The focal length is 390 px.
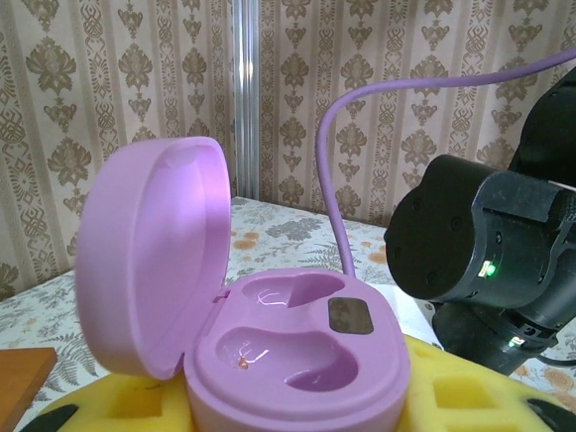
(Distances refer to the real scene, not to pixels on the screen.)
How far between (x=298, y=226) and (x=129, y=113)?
371 millimetres

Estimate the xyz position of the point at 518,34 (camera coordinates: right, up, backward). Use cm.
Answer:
(37.8, 29.9, -62.3)

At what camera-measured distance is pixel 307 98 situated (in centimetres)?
83.8

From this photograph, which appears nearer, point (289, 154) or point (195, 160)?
point (195, 160)

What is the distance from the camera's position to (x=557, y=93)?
8.45 inches

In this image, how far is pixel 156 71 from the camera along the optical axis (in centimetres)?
68.8

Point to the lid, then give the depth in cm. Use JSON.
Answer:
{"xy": [153, 258], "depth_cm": 7.3}

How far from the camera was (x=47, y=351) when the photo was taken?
404mm

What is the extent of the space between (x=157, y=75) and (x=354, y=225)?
1.538 feet

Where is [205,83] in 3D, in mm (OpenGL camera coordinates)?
(-170, 274, -800)

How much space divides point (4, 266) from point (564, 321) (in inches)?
24.61

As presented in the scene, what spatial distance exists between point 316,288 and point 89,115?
2.015 feet

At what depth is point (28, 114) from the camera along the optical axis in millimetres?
519

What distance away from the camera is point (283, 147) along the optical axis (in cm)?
90.8

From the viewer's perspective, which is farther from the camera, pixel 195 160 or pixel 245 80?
pixel 245 80

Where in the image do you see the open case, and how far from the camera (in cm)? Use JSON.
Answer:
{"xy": [300, 367], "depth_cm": 6.8}

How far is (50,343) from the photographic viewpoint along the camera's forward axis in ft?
1.447

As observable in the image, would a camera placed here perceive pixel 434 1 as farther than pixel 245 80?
No

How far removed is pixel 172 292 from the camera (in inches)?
3.12
